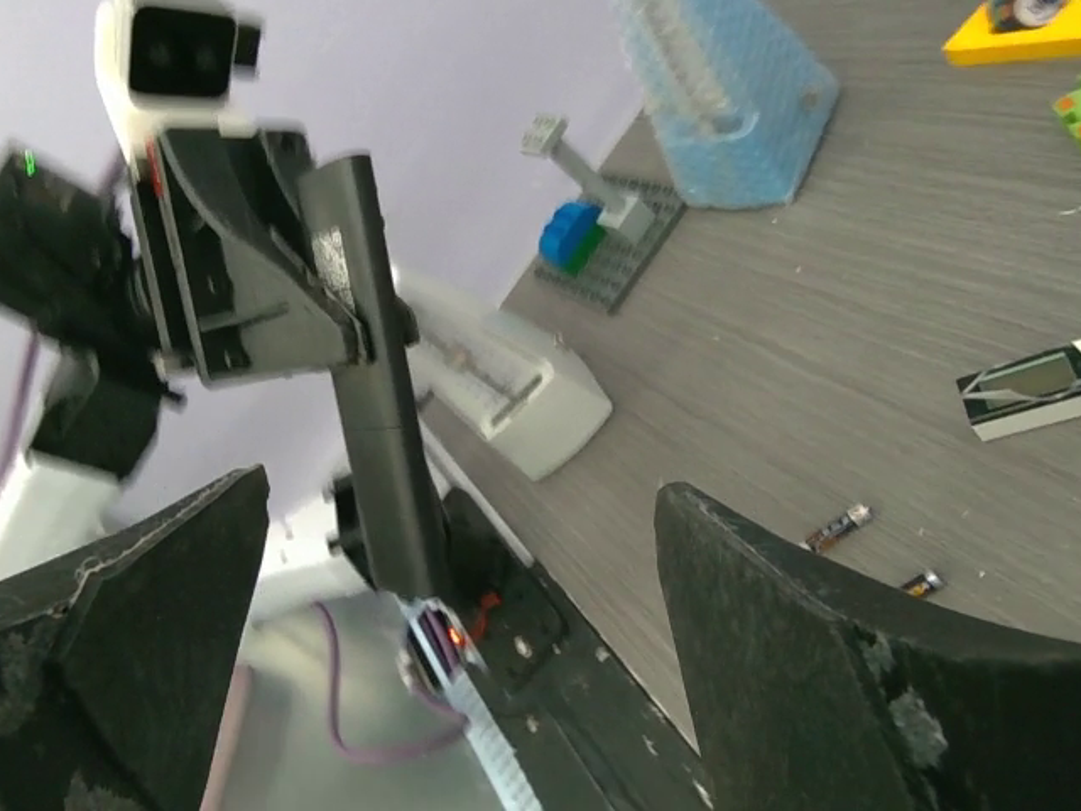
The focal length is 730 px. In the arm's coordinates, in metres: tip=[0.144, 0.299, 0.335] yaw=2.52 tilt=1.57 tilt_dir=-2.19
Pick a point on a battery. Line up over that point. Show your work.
Battery: at (848, 524)
Going straight down, the gripper lands at: (973, 766)
Error right in the picture ~ -0.011 m
Error up in the picture ~ 0.126 m
Picture right, in the arm's axes = (cos(yaw), sin(yaw)) = (cos(2.52), sin(2.52)) = (-0.813, 0.582)
Picture up, in the arm's axes = (-sin(yaw), cos(yaw)) = (-0.582, -0.813)
Move = error right * picture right + error up * picture up = -0.011 * (-0.813, 0.582) + 0.126 * (-0.582, -0.813) = (-0.064, -0.109) m
Goal = tip + move = (0.144, 0.299) + (-0.064, -0.109) = (0.080, 0.190) m
Distance to move = sqrt((-0.064)**2 + (-0.109)**2) = 0.126 m
Lined up before the move (within 0.02 m)? 0.126 >= 0.02, so no
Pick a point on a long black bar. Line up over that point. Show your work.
Long black bar: at (406, 539)
Going straight down, the gripper lands at: (973, 766)
Error right in the picture ~ -0.081 m
Error up in the picture ~ 0.041 m
Picture right, in the arm's axes = (cos(yaw), sin(yaw)) = (cos(2.52), sin(2.52)) = (-0.813, 0.582)
Picture up, in the arm's axes = (-sin(yaw), cos(yaw)) = (-0.582, -0.813)
Move = error right * picture right + error up * picture up = -0.081 * (-0.813, 0.582) + 0.041 * (-0.582, -0.813) = (0.042, -0.080) m
Goal = tip + move = (0.144, 0.299) + (0.042, -0.080) = (0.186, 0.219) m
Distance to move = sqrt(0.042**2 + (-0.080)**2) = 0.090 m
Lined up before the move (within 0.02 m)? 0.090 >= 0.02, so no
